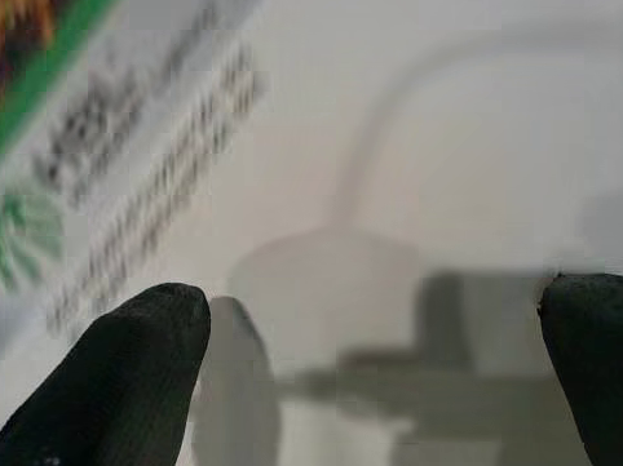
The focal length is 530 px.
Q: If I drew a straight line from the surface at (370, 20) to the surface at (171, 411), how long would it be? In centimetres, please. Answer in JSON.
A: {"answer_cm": 8.9}
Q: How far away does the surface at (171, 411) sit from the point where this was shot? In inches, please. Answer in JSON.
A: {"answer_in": 3.2}
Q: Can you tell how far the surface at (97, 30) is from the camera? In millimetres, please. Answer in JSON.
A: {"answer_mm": 130}
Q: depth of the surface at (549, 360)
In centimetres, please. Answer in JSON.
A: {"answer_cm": 10.0}
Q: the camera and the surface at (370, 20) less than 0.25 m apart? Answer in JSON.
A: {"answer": true}
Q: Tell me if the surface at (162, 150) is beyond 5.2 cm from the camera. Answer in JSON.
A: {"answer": true}
